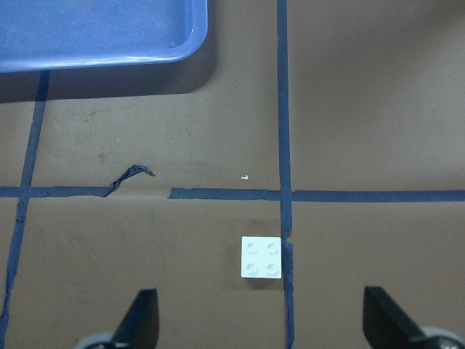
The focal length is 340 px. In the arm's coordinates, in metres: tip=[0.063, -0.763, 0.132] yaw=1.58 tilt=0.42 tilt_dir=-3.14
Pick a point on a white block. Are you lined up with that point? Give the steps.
White block: at (260, 259)
Where the gripper would land: (249, 290)
Error right in the image ≈ 0.008 m
Error up in the image ≈ 0.024 m
Image right, in the arm's axes = (cos(yaw), sin(yaw)) = (cos(1.58), sin(1.58)) = (-0.009, 1.000)
Image up, in the arm's axes = (-sin(yaw), cos(yaw)) = (-1.000, -0.009)
Move = error right × image right + error up × image up = 0.008 × (-0.009, 1.000) + 0.024 × (-1.000, -0.009) = (-0.024, 0.008) m
New position = tip + move = (0.063, -0.763) + (-0.024, 0.008) = (0.039, -0.755) m
Distance to move = √((-0.024)² + 0.008²) = 0.025 m
Lined up (within 0.02 m)? 0.025 ≥ 0.02, so no
